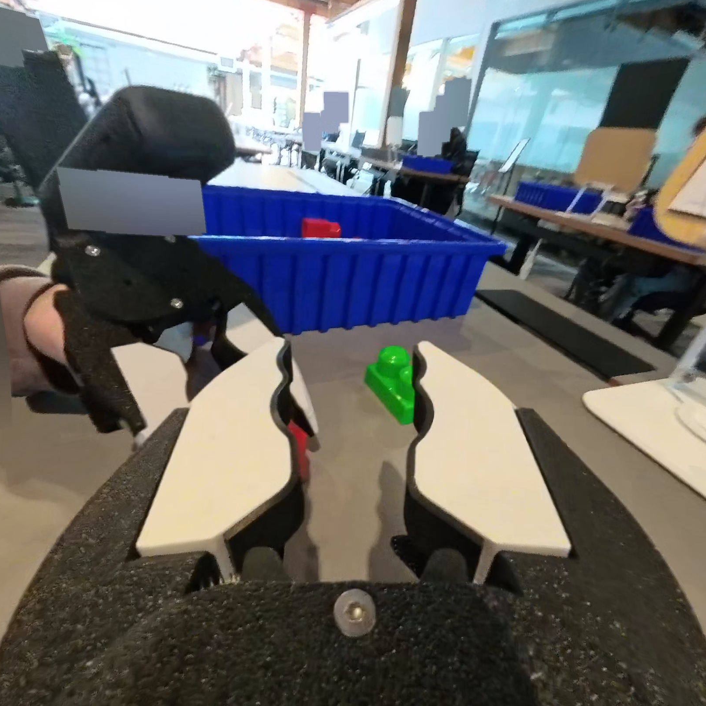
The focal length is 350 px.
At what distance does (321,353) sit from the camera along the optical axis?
0.356 metres

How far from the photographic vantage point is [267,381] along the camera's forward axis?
0.101m

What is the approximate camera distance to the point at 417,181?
133.66 inches

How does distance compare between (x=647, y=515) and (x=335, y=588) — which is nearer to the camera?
(x=335, y=588)

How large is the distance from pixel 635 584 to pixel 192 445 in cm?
8.6

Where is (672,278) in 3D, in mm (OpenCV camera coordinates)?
(1598, -365, 1786)

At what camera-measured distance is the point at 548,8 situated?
13.629ft

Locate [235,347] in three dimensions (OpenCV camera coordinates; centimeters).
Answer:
(-6.7, -0.2, 20.2)

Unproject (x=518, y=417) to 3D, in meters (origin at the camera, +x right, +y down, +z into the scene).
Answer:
(0.041, 0.017, 0.088)

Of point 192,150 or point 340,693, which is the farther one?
point 192,150

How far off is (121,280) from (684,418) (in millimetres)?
467

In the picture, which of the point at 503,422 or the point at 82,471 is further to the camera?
the point at 82,471

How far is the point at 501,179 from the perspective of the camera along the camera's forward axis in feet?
16.777

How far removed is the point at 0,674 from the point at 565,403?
390mm

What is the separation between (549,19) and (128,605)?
611.7 cm

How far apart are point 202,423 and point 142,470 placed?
0.016m

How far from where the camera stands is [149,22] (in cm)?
511.0

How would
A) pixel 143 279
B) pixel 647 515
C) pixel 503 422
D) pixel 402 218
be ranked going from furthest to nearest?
pixel 402 218, pixel 647 515, pixel 143 279, pixel 503 422

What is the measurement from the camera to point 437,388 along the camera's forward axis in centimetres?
9.8

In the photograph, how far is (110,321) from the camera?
16.6cm

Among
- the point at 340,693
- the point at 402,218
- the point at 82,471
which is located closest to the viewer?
the point at 340,693

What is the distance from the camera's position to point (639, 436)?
30.5 centimetres

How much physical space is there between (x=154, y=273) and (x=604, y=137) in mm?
2148
